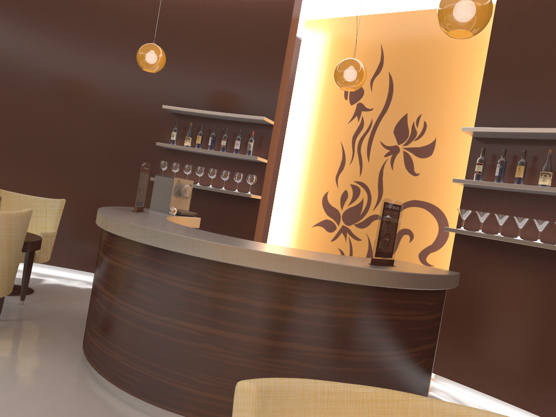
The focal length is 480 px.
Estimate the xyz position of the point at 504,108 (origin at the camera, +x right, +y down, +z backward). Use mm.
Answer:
(1945, -862, -4142)

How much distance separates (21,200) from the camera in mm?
5283

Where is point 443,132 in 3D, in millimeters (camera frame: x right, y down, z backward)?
(1788, -825, -5206)

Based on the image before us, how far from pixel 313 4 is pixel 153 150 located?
2.69 meters

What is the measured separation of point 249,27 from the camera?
571 centimetres

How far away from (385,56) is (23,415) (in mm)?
4974

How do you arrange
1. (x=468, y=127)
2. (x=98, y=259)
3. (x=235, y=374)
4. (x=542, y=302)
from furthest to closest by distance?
(x=468, y=127) → (x=542, y=302) → (x=98, y=259) → (x=235, y=374)

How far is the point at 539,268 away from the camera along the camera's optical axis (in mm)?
3803

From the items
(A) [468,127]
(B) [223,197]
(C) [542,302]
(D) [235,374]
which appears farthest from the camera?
(B) [223,197]

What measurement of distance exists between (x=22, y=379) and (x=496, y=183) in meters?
3.70

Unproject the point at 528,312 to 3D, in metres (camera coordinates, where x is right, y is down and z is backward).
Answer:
(1.99, 0.83, -3.83)

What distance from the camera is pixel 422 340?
311 centimetres

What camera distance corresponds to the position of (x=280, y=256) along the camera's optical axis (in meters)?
2.62

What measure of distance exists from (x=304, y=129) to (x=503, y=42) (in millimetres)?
2620

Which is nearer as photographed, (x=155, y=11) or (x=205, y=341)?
(x=205, y=341)

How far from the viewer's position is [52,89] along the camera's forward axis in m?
6.03

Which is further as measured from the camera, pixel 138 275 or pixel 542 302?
pixel 542 302

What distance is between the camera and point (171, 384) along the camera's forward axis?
9.08 feet

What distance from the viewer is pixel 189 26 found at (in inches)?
233

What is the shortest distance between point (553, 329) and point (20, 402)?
12.1 feet

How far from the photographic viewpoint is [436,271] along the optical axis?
3.24 m

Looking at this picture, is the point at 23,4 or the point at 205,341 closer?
the point at 205,341

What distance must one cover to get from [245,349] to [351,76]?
2.65m
